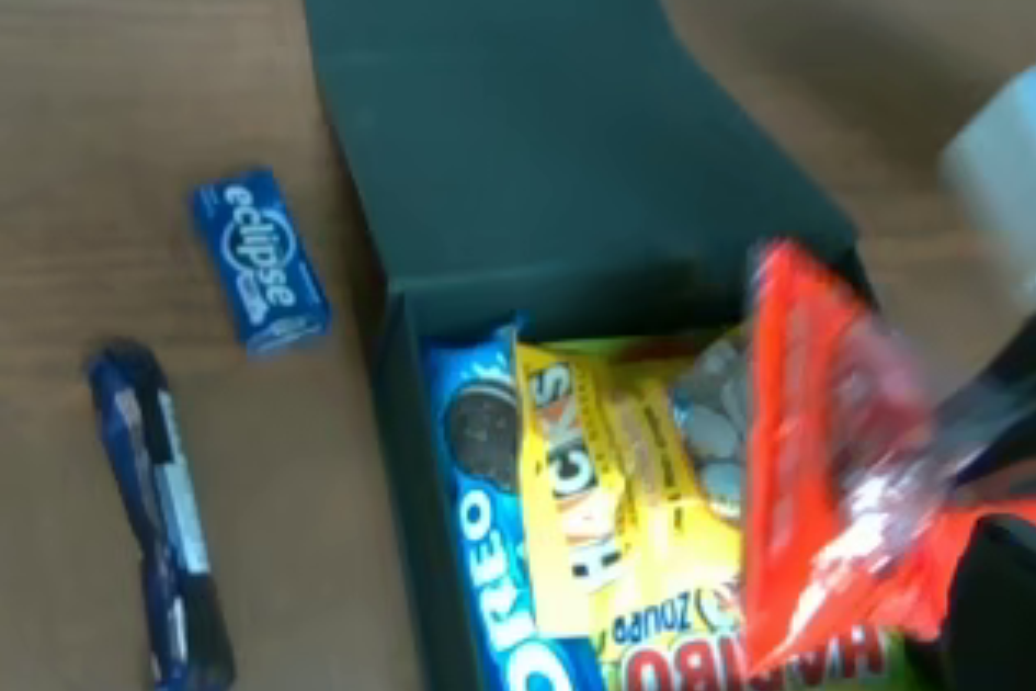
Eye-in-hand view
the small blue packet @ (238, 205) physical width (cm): 4
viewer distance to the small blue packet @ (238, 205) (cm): 47
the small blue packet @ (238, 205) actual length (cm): 8
